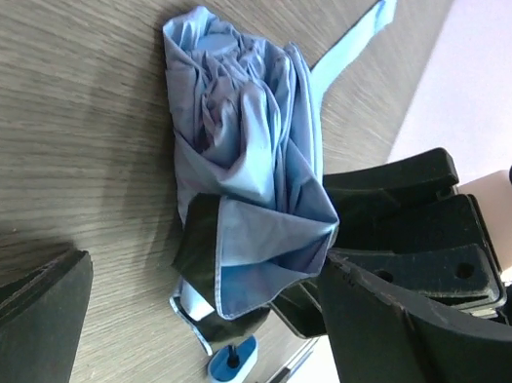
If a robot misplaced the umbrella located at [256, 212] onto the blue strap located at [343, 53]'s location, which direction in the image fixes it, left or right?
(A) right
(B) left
(B)
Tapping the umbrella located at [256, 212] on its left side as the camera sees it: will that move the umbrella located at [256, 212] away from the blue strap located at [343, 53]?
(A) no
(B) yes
(A)
